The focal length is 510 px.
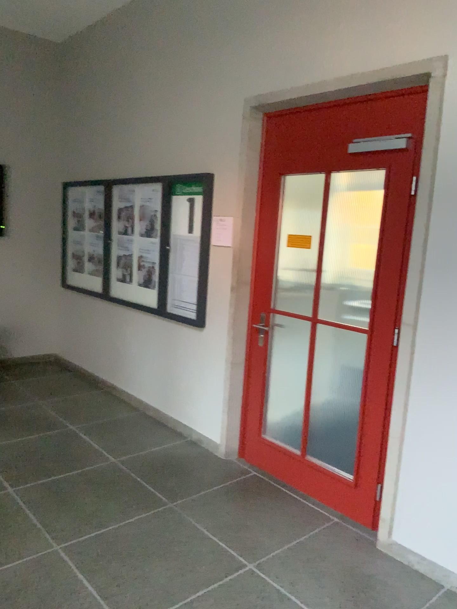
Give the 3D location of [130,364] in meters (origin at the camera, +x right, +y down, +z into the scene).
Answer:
(-0.87, 0.59, 4.55)

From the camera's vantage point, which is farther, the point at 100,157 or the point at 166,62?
the point at 100,157

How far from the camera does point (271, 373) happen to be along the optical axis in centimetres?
356

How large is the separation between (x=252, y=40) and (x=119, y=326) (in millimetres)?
2641

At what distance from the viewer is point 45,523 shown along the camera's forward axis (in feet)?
8.79

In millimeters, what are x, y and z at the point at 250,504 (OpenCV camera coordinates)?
(132, 1223, 2998)

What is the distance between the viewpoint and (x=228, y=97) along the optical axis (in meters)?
3.46

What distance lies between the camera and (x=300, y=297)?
4.10 metres

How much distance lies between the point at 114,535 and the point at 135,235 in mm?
2512

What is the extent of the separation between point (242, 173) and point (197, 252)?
2.28 ft

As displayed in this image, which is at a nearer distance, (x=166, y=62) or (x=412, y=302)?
(x=412, y=302)

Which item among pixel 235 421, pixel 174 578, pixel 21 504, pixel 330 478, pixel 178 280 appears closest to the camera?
pixel 174 578

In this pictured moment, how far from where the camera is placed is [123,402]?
4.54 metres

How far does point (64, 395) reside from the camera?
4.58 metres

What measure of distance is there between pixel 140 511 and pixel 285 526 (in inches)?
32.0

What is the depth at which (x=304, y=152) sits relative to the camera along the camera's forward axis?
10.1 feet

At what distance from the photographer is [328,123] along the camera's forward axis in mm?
2959

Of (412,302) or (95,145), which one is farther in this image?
(95,145)

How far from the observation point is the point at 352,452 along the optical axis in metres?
2.92

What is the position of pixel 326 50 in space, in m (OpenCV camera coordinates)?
(0.55, -1.39, 2.84)

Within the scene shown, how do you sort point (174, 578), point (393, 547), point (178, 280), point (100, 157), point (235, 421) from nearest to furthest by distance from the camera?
point (174, 578) < point (393, 547) < point (235, 421) < point (178, 280) < point (100, 157)

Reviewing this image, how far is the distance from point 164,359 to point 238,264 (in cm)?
120

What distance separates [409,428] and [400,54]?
6.07 feet
